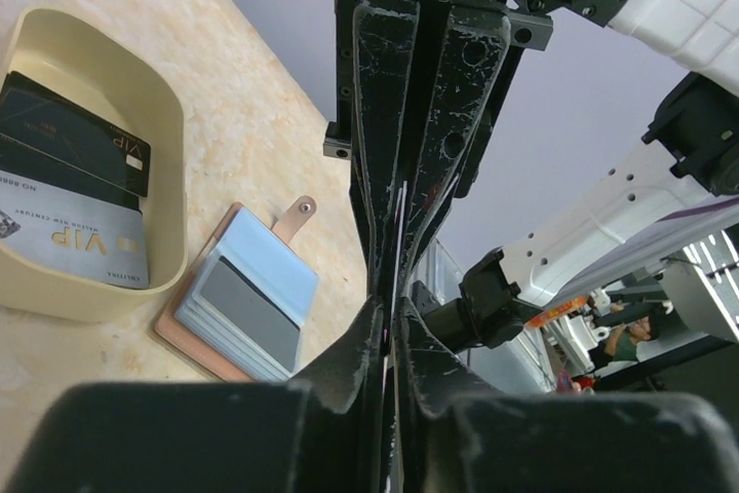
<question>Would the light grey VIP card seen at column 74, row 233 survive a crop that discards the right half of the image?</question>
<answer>yes</answer>
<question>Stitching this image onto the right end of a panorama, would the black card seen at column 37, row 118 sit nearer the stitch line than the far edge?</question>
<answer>yes</answer>
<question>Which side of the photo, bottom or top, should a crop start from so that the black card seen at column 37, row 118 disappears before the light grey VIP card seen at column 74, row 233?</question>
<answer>top</answer>
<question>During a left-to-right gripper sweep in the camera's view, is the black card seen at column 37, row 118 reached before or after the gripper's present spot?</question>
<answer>before</answer>
